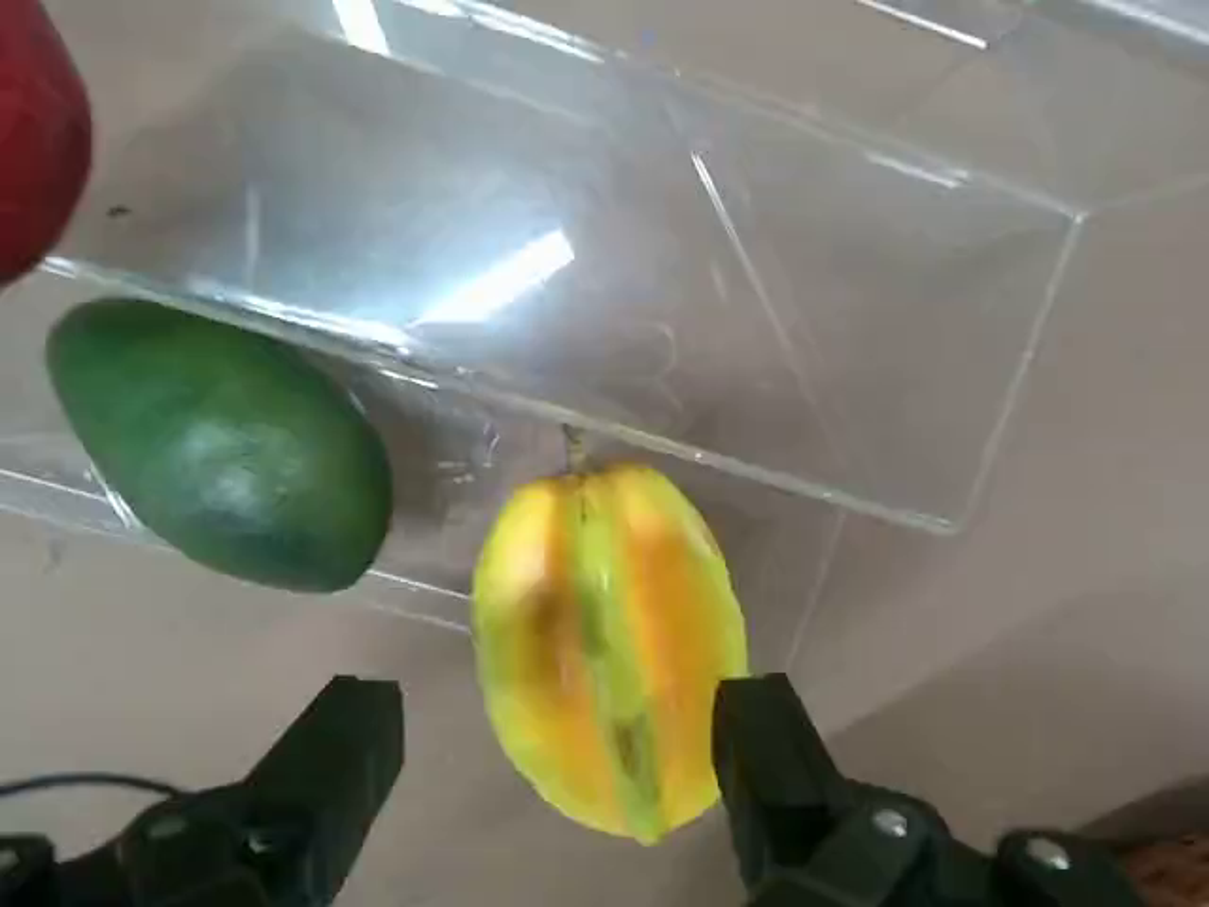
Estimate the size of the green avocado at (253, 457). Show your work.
Actual span ≈ 8.2 cm
Endpoints: (60, 397), (392, 500)
Apparent span = sqrt((392 - 60)^2 + (500 - 397)^2) = 348 px
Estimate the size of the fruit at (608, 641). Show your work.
Actual span ≈ 9.6 cm
Endpoints: (578, 475), (646, 841)
Apparent span = sqrt((646 - 578)^2 + (841 - 475)^2) = 372 px
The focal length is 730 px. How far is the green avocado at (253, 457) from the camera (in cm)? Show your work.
Depth = focal length * actual span / apparent span = 730 * 8.2 / 348 = 17.2 cm
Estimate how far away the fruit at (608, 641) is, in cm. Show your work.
Depth = focal length * actual span / apparent span = 730 * 9.6 / 372 = 18.8 cm
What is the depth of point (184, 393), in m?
0.166
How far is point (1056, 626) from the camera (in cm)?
28.0
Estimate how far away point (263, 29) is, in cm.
22.7
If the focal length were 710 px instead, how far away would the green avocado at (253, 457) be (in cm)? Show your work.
Depth = focal length * actual span / apparent span = 710 * 8.2 / 348 = 16.7 cm
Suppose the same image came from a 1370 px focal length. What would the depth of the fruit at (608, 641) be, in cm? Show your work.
Depth = focal length * actual span / apparent span = 1370 * 9.6 / 372 = 35.4 cm
